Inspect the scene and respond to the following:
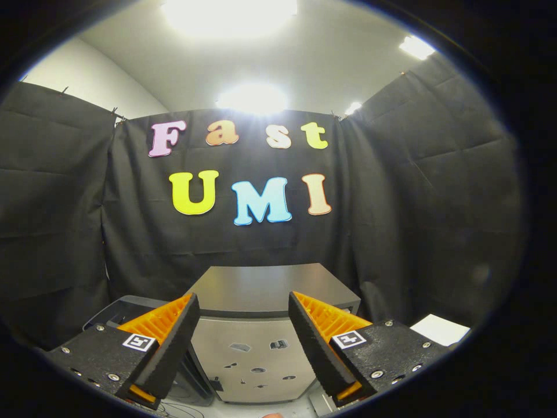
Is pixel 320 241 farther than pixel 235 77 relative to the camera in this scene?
No

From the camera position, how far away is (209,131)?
1.018 meters

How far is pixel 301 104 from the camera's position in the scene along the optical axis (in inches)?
93.05

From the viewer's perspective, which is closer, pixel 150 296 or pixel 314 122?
pixel 150 296

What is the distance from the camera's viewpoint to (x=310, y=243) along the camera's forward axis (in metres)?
1.035

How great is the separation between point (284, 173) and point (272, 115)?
0.510m

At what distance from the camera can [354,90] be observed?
195.0 cm

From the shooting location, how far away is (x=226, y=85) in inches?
74.85

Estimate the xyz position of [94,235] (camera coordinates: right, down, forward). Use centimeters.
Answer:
(-93.7, 15.2, 62.9)

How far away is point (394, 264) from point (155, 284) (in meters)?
1.272

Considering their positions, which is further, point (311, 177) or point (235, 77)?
point (235, 77)

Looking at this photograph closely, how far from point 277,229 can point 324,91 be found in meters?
2.310

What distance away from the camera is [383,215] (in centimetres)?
95.1

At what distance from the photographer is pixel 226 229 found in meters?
0.965

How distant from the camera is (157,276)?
0.782 metres

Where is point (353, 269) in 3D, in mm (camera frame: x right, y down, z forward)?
(474, 412, 1051)

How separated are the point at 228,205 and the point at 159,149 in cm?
57.1

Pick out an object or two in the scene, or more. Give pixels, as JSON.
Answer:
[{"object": "grey box-shaped machine", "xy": [264, 290]}]
